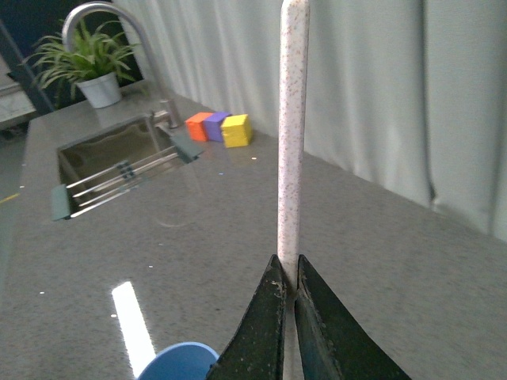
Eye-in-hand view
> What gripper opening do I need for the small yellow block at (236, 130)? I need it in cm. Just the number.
6.9
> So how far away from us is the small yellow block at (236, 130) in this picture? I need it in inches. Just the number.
30.6
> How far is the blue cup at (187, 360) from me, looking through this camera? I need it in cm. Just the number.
26.3
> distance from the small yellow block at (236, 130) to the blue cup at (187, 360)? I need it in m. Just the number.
0.594
